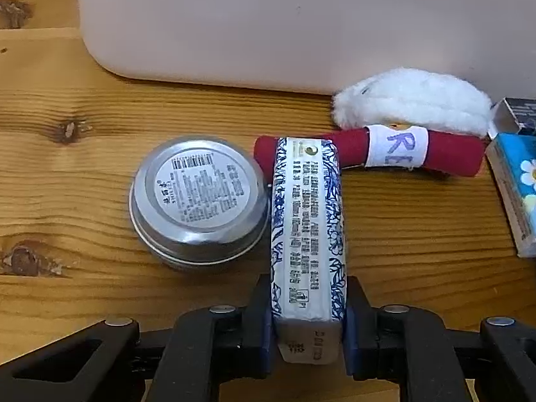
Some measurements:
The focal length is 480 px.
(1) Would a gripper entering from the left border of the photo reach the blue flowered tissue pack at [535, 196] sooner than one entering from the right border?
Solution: No.
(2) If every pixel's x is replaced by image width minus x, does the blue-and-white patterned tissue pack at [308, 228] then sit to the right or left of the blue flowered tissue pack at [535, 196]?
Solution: Right.
